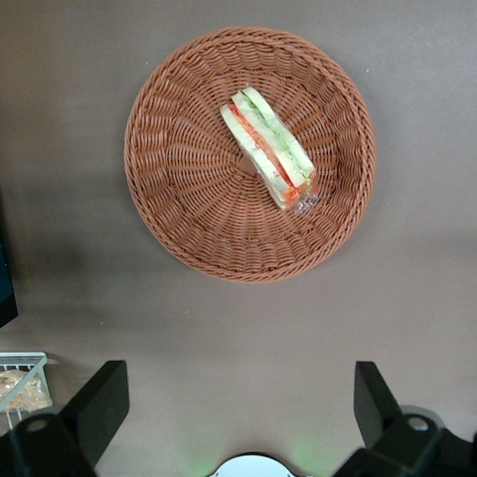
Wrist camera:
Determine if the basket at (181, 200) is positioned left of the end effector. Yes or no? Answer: Yes
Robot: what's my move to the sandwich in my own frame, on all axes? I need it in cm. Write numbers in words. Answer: One centimetre to the right, eleven centimetres up and twenty-five centimetres forward
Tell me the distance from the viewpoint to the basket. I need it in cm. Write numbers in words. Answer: Fifty-one centimetres
